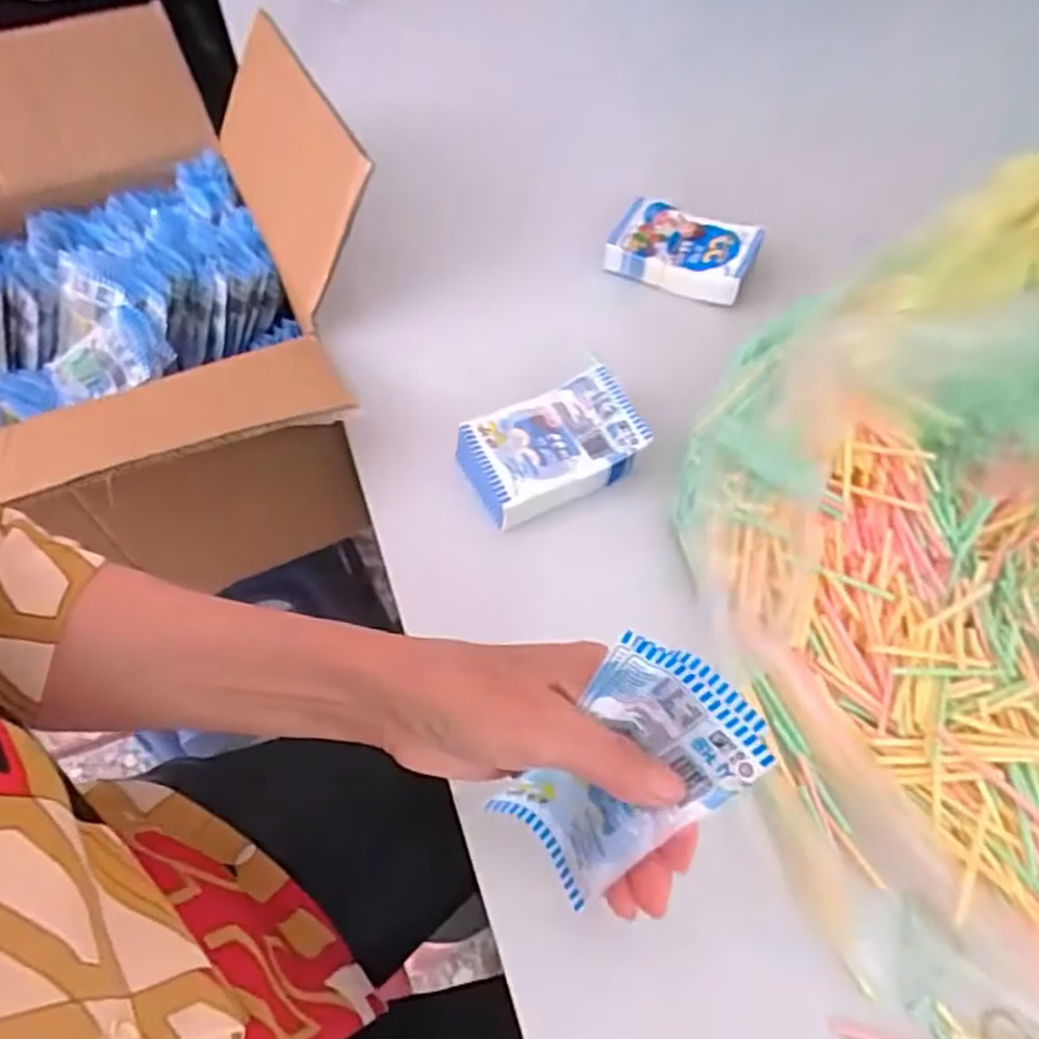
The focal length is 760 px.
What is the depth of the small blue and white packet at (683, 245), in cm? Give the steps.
Edge pixels: (611, 232), (748, 270)
Actual size ≈ 10.9 cm
Size in pixels = √((748 - 611)² + (270 - 232)²) = 142 px
Distance from the camera = focal length · actual size / size in pixels = 760 · 10.9 / 142 = 58.3 cm
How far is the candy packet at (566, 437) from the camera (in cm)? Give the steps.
Edge pixels: (470, 484), (635, 408)
Actual size ≈ 11.3 cm
Size in pixels = √((635 - 470)² + (484 - 408)²) = 182 px
Distance from the camera = focal length · actual size / size in pixels = 760 · 11.3 / 182 = 47.2 cm
